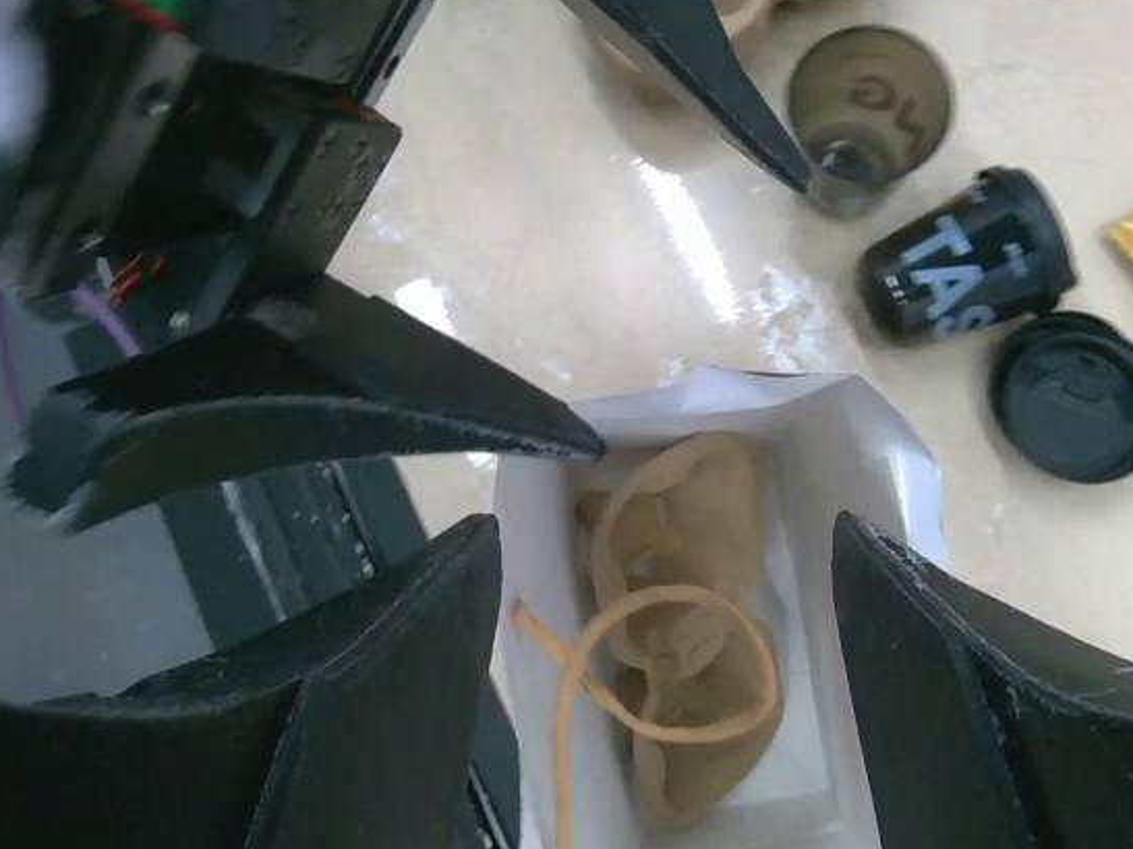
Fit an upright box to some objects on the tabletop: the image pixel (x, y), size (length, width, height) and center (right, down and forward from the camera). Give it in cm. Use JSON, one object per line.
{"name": "black cup", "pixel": [997, 251], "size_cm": [9.9, 7.7, 8.5], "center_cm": [21.8, -8.4, 44.4]}

